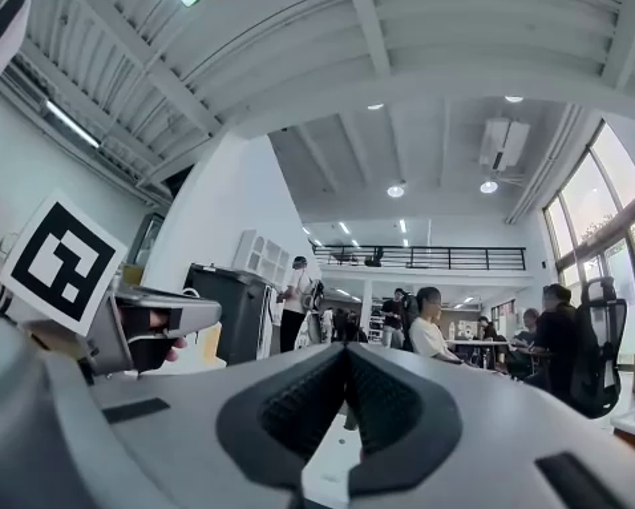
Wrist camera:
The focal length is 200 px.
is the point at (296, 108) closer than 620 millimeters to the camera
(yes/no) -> No
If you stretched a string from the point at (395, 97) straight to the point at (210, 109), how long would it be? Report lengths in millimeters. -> 1927 millimeters
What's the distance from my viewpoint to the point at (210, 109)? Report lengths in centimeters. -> 180.6 centimeters
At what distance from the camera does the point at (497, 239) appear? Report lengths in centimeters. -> 489.8 centimeters
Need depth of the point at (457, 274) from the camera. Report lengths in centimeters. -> 515.2 centimeters
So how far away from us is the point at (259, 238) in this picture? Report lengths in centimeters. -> 305.7 centimeters
